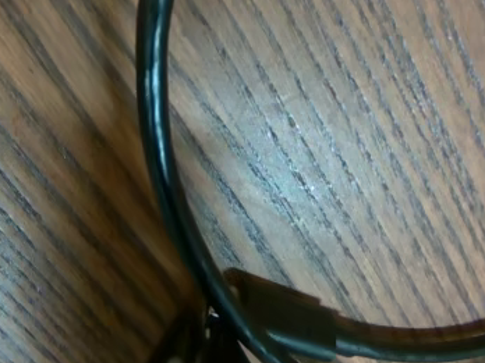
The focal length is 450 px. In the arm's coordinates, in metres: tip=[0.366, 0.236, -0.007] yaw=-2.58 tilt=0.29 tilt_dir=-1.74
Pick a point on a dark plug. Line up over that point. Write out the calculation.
Dark plug: at (283, 323)
Going straight down, the gripper lands at: (196, 327)
Error right in the image ~ 0.017 m
Error up in the image ~ 0.003 m
Image right, in the arm's axes = (cos(yaw), sin(yaw)) = (cos(-2.58), sin(-2.58)) = (-0.846, -0.533)
Image up, in the arm's axes = (-sin(yaw), cos(yaw)) = (0.533, -0.846)
Move = error right * image right + error up * image up = 0.017 * (-0.846, -0.533) + 0.003 * (0.533, -0.846) = (-0.013, -0.012) m
Goal = tip + move = (0.366, 0.236) + (-0.013, -0.012) = (0.353, 0.224) m
Distance to move = sqrt((-0.013)**2 + (-0.012)**2) = 0.018 m
Lined up already (within 0.02 m)? 0.018 < 0.02, so yes
